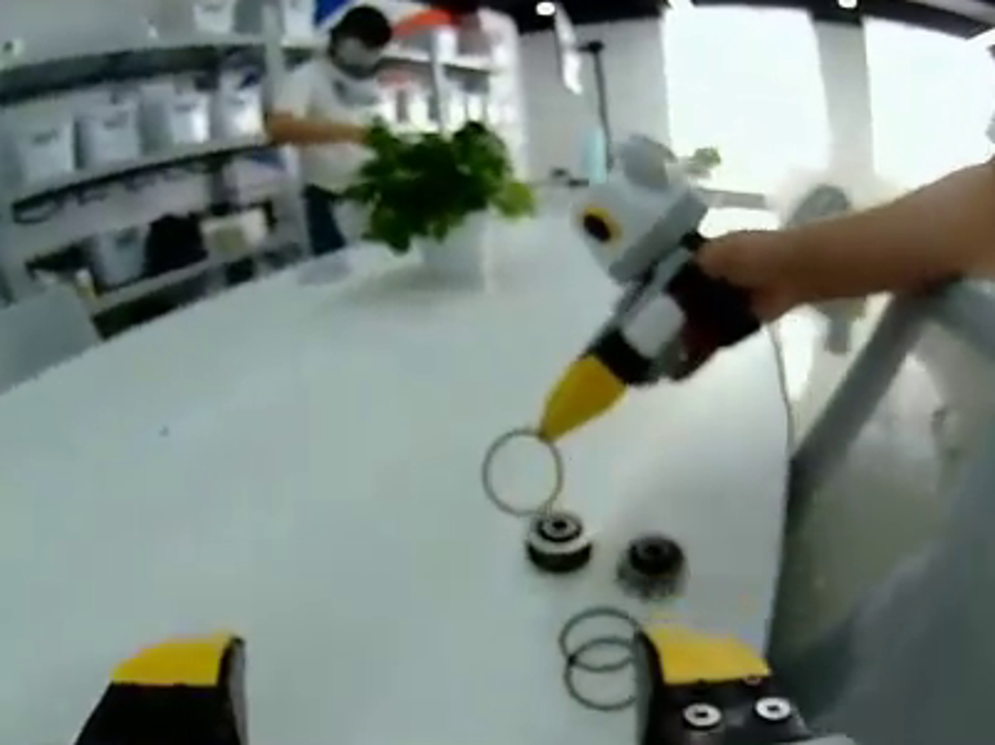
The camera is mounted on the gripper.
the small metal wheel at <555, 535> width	3.9 cm.
